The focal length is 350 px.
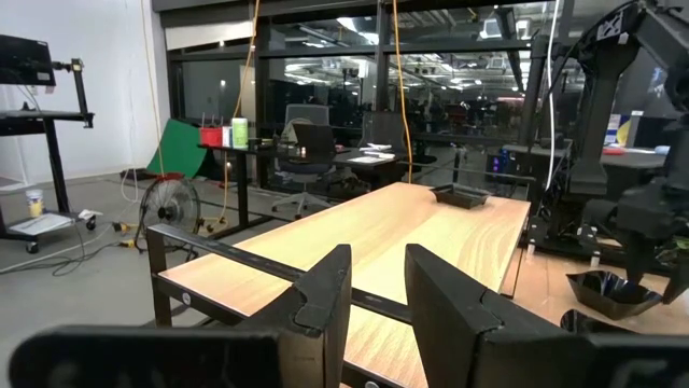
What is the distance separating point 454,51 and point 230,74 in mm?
2712

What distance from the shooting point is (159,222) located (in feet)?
8.263

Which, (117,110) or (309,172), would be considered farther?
(117,110)

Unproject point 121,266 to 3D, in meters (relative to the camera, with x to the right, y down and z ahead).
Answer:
(-1.559, 0.475, 2.380)

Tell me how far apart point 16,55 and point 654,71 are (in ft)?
11.786

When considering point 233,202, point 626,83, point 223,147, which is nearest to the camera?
point 626,83

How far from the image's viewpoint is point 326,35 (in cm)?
400.7

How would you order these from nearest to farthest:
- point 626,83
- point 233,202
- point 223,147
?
point 626,83 < point 223,147 < point 233,202

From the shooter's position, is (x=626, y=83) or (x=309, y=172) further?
(x=309, y=172)

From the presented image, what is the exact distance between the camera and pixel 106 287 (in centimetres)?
210.3

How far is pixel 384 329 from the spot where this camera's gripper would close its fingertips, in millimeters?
258

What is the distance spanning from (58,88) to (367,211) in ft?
12.401

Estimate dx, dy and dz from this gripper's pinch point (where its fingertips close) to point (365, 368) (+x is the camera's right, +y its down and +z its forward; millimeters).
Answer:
(5, 123, 181)

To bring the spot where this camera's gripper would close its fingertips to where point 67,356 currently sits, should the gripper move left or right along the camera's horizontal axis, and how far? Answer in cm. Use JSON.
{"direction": "left", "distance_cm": 3.9}

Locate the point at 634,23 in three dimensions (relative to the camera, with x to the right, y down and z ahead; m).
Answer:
(0.421, -0.256, 0.507)

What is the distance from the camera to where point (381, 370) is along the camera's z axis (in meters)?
0.289

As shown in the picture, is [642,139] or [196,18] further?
[196,18]

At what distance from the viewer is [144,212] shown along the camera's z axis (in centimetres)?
256.7

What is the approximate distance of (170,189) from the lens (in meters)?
2.535

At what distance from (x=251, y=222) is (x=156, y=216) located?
834mm

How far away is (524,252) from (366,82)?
3.450 m

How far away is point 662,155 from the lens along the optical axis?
1.140 metres

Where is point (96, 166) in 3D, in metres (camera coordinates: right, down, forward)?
(-2.814, -0.349, 3.868)

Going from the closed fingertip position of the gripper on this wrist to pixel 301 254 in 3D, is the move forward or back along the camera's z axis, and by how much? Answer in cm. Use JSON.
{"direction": "forward", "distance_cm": 38.9}

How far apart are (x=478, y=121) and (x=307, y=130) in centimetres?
204.1

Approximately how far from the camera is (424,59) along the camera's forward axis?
3.743m

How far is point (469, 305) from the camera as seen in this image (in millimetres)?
67
